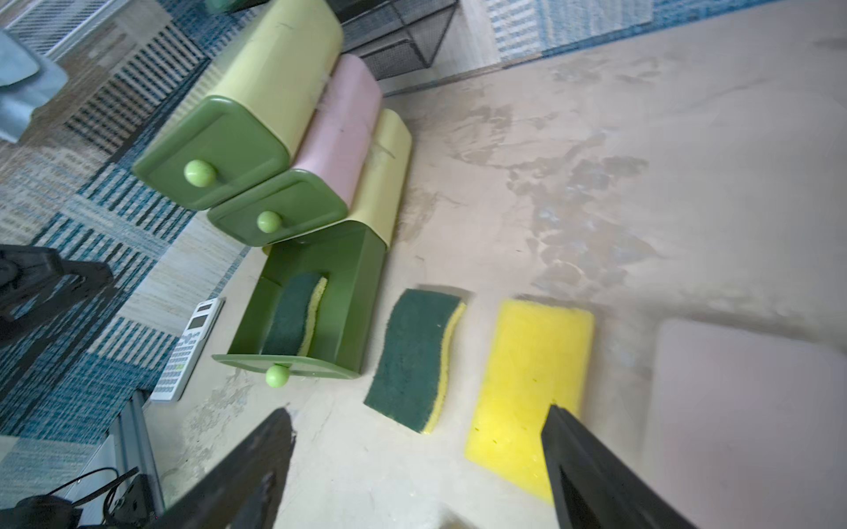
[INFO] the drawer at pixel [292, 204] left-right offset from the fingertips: 5.4 inches to the left
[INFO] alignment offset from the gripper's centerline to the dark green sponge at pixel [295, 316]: 6.4 inches to the left, 5.7 inches down
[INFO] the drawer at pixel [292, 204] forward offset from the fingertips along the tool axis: 9.8 inches
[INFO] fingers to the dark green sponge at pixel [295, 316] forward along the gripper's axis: 10.0 inches
